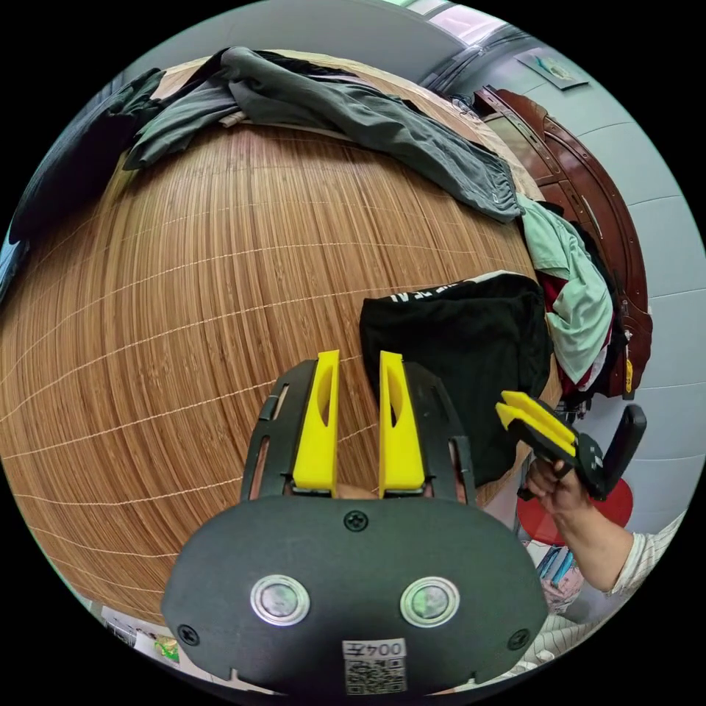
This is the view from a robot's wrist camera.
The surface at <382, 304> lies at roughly 0.20 m from the camera.
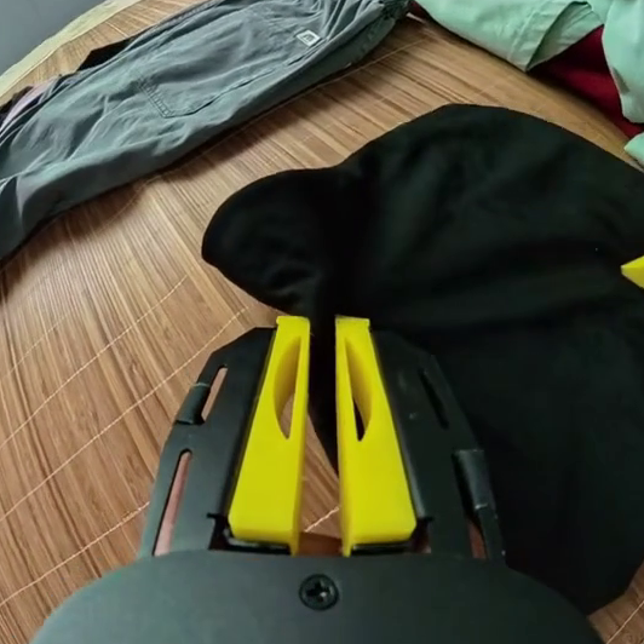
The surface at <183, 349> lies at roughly 0.23 m from the camera.
